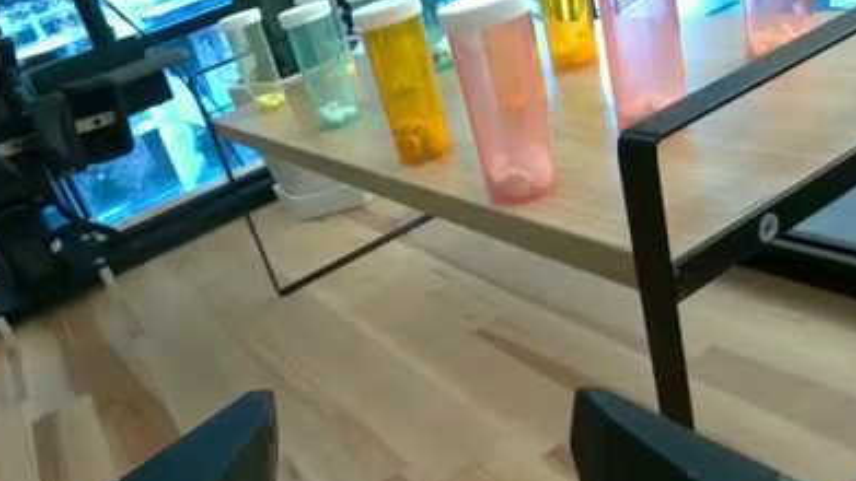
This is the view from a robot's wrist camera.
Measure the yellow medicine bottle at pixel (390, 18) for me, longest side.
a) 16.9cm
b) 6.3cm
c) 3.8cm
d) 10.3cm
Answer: b
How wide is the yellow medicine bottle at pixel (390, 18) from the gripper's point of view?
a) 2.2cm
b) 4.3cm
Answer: a
